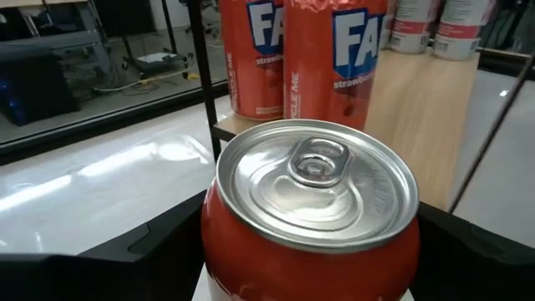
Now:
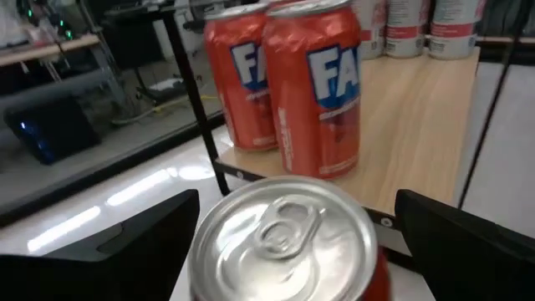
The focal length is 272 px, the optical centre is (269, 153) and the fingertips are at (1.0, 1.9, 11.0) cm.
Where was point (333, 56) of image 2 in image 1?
[360, 21]
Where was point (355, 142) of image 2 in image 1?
[362, 119]
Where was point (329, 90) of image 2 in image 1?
[349, 58]
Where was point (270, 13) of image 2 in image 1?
out of view
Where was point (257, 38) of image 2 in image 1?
[277, 0]
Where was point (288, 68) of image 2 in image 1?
[311, 29]
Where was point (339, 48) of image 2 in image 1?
[367, 13]
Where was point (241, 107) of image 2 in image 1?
[248, 71]
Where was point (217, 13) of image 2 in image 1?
out of view
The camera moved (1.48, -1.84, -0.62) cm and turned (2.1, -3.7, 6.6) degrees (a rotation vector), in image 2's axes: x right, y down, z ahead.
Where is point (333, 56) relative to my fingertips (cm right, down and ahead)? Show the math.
In image 1: (360, 21)
Lens distortion: small
Without the rotation = (360, 21) rotated by (-2.1, 3.7, -6.6) degrees = (363, 20)
Parallax in y = 20 − 56 = -36 px
Pixels from centre = 20 − 153 = -133 px
Depth = (focal length × move down − pixels from centre × move ahead) ÷ parallax = (272 × (-1.84) − (-133) × (-0.62)) ÷ (-36) = (-500.48 − 82.46) ÷ (-36) = -582.94 ÷ (-36) = 16.2 cm
Right of the camera = (x − centre x) × depth ÷ focal length = (333 − 269) × 16.2 ÷ 272 = 3.8 cm
Down from the camera = (y − centre y) × depth ÷ focal length = (56 − 153) × 16.2 ÷ 272 = -5.8 cm
From the fingertips = (right, down, depth) − fingertips = (3.8, -5.8, 16.2) − (1.0, 1.9, 11.0) = (2.8, -7.7, 5.2) cm
Would closing now pinch that exact spot? no
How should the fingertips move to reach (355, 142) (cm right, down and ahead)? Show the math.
In image 1: (362, 119)
Lens distortion: small
Without the rotation = (362, 119) rotated by (-2.1, 3.7, -6.6) degrees = (377, 117)
Parallax in y = 117 − 142 = -25 px
Pixels from centre = 117 − 153 = -36 px
Depth = (focal length × move down − pixels from centre × move ahead) ÷ parallax = (272 × (-1.84) − (-36) × (-0.62)) ÷ (-25) = (-500.48 − 22.32) ÷ (-25) = -522.8 ÷ (-25) = 20.9 cm
Right of the camera = (x − centre x) × depth ÷ focal length = (355 − 269) × 20.9 ÷ 272 = 6.6 cm
Down from the camera = (y − centre y) × depth ÷ focal length = (142 − 153) × 20.9 ÷ 272 = -0.8 cm
From the fingertips = (right, down, depth) − fingertips = (6.6, -0.8, 20.9) − (1.0, 1.9, 11.0) = (5.6, -2.7, 9.9) cm
Would closing now pinch that exact spot? no
